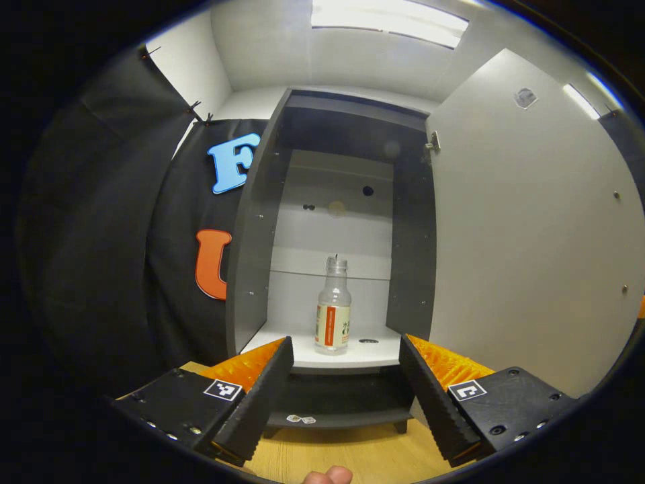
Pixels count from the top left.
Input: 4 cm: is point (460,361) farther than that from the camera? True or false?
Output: true
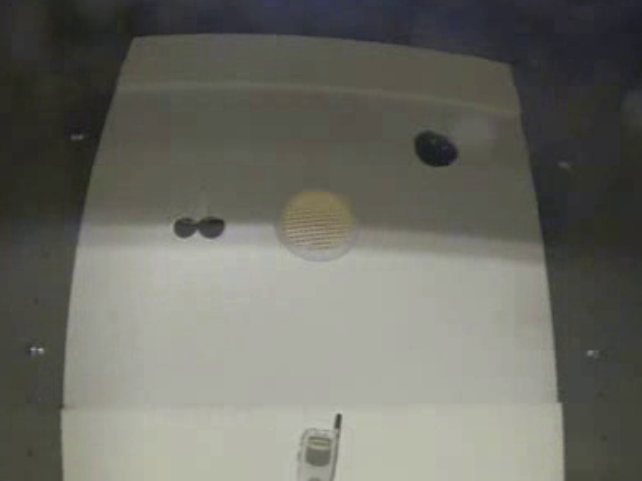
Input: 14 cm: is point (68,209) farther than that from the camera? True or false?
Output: true
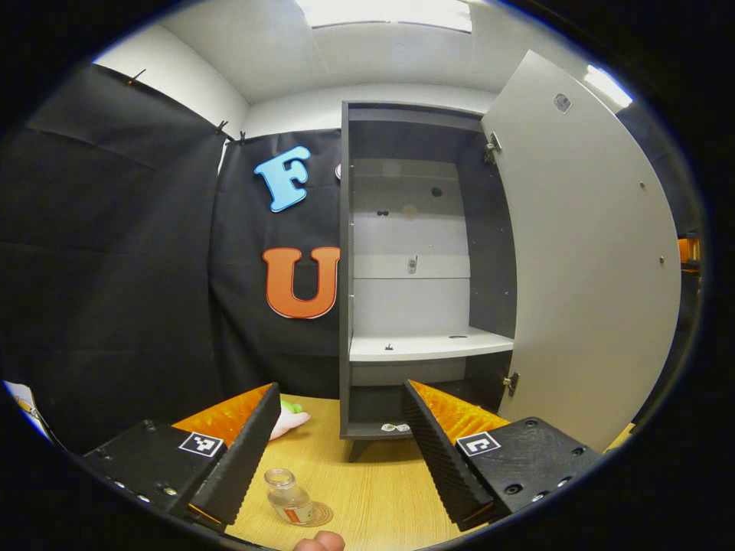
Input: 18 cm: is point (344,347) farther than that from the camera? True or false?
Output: true
